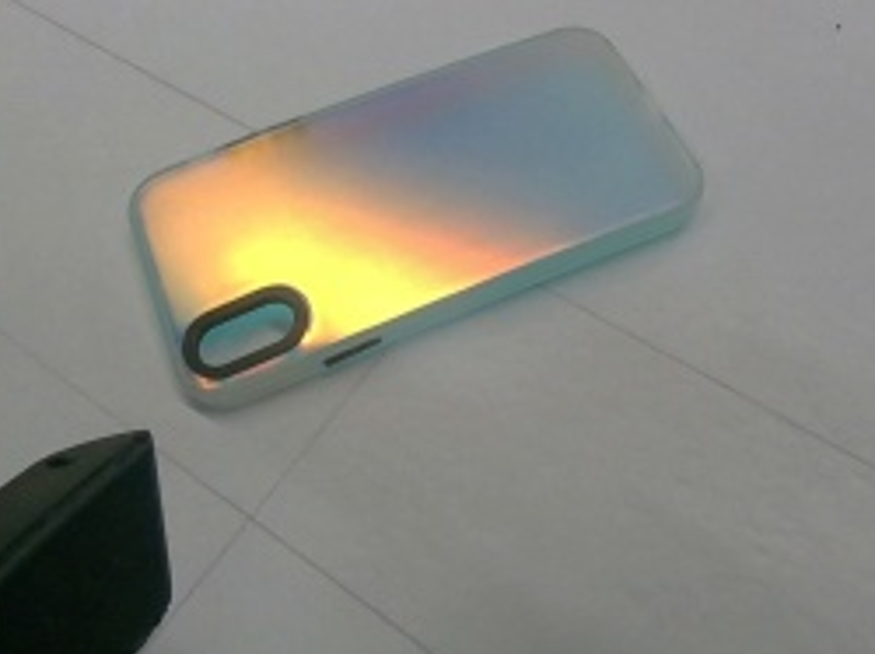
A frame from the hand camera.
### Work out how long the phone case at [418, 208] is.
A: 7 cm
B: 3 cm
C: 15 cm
C

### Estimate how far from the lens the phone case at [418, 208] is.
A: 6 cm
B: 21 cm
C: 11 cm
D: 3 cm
B

